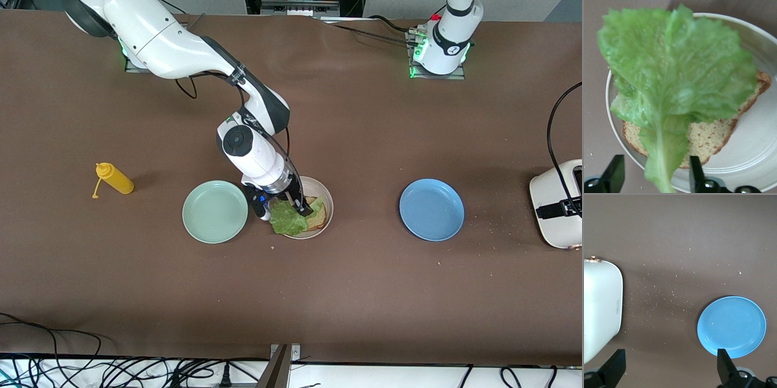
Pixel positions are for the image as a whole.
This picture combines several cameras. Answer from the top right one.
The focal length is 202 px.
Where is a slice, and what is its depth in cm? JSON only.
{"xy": [711, 136], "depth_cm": 19.4}
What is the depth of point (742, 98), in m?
0.157
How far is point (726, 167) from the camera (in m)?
0.230
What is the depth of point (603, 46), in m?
0.138
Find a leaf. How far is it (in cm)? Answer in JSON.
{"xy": [675, 71], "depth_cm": 14.5}
